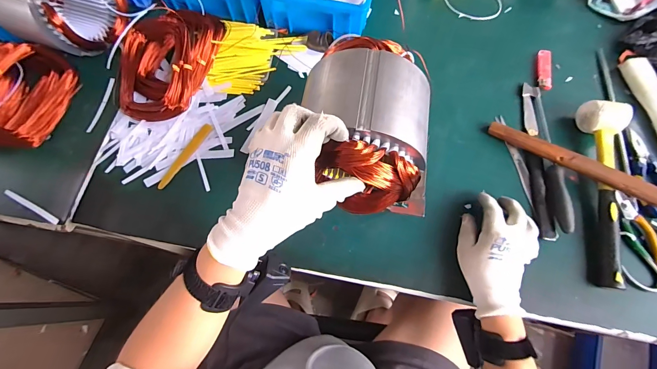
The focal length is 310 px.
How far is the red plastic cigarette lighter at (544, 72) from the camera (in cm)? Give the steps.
Opposite edges: (544, 49), (544, 90)
Actual span: about 7.2 cm
Apparent span = 90 - 49 = 41 px
Distance from the camera = focal length * actual span / apparent span = 310 * 7.2 / 41 = 54.4 cm
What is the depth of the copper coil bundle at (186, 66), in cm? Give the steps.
Opposite edges: (169, 10), (169, 118)
Actual span: about 18.9 cm
Apparent span = 118 - 10 = 108 px
Distance from the camera = focal length * actual span / apparent span = 310 * 18.9 / 108 = 54.2 cm
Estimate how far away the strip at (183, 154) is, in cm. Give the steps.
Opposite edges: (210, 124), (158, 189)
Actual span: about 13.6 cm
Apparent span = sqrt((210 - 158)^2 + (189 - 124)^2) = 83 px
Distance from the camera = focal length * actual span / apparent span = 310 * 13.6 / 83 = 50.8 cm
